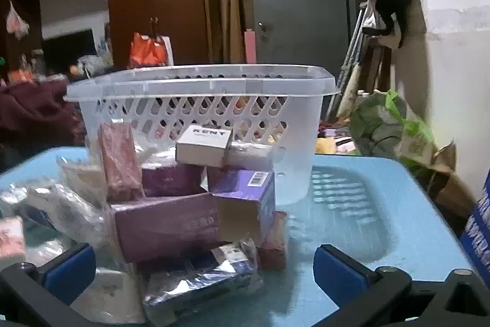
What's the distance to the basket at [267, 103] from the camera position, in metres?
0.303 m
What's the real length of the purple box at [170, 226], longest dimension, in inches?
2.6 in
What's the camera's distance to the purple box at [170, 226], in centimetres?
21.4 cm
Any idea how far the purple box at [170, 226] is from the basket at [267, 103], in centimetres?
15.1 cm
